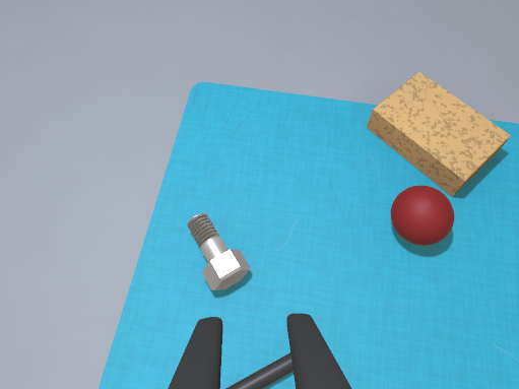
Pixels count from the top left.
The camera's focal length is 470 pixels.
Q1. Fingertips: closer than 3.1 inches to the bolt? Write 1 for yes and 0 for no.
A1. 0

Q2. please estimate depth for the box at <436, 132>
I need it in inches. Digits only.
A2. 13.6

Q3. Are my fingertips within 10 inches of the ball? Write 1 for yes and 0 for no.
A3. 1

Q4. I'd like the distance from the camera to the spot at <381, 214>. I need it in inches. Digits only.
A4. 13.4

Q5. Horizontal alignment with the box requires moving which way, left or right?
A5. right

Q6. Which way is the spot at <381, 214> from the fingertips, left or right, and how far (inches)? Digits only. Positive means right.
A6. +3.8

